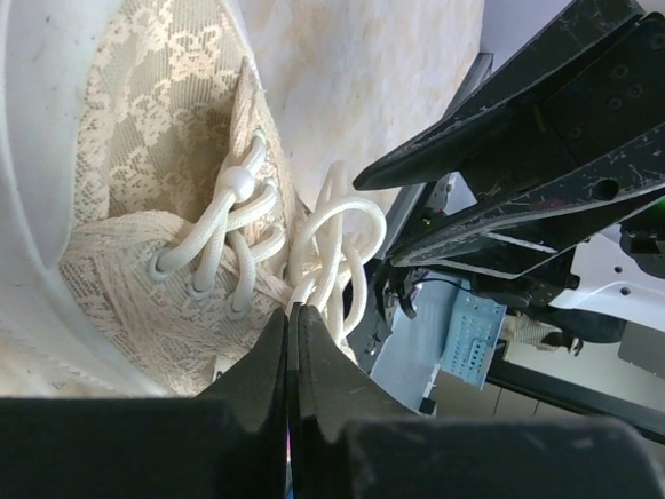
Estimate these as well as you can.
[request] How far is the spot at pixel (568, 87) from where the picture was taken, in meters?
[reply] It's about 0.216 meters away.
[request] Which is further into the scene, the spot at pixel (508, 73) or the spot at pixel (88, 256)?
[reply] The spot at pixel (508, 73), I'd say.
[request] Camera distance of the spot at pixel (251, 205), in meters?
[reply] Looks like 0.142 meters.
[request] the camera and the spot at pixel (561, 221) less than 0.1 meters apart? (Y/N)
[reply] N
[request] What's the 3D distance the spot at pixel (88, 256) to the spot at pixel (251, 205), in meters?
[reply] Somewhere around 0.052 meters.
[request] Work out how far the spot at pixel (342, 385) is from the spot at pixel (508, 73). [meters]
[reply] It's about 0.166 meters.
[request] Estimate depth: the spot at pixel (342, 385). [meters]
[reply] The spot at pixel (342, 385) sits about 0.087 meters away.
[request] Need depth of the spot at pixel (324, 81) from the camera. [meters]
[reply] Maybe 0.277 meters.
